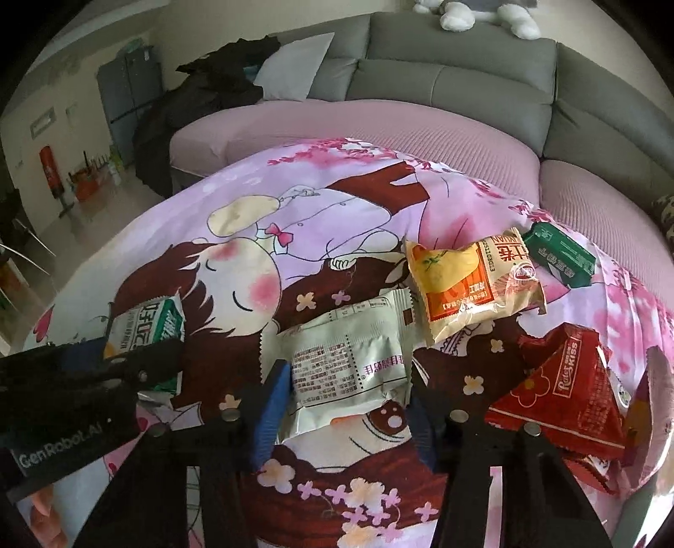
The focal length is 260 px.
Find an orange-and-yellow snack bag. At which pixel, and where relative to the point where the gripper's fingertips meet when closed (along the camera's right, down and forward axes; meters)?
[472, 283], offset (0.069, -0.044, -0.003)

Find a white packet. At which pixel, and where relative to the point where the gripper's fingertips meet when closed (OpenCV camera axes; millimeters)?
[350,358], offset (3, -10, -17)

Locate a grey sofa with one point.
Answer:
(455,76)

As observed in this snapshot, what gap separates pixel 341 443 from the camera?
0.10 m

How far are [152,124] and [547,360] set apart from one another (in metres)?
1.40

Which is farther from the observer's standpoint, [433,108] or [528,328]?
[433,108]

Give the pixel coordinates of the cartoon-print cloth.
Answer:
(295,236)

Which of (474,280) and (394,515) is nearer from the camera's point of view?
(394,515)

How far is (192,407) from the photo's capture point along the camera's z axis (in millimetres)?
113

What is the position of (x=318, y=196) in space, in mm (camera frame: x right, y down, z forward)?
(-21, -89, 215)

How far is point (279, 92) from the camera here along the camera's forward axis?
32.18 inches

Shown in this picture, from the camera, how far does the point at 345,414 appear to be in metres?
0.11

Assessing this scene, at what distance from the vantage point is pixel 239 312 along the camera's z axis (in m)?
0.15

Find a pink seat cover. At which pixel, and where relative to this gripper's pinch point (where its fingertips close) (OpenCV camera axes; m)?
[379,118], offset (0.086, -0.446, 0.357)

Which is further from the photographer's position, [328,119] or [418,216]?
[328,119]

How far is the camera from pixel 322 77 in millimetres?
800

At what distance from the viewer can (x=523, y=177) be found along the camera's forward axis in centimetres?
34.8

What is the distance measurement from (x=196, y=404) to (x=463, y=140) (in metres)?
0.58

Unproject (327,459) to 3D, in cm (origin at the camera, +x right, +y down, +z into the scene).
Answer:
(-0.6, 7.3, 10.1)

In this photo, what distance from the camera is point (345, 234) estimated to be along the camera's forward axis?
0.18 metres

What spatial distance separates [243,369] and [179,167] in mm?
1135

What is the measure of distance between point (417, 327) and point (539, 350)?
0.242 feet

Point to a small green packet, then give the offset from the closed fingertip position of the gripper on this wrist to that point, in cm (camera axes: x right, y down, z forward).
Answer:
(560,253), offset (17.6, -7.2, 2.3)
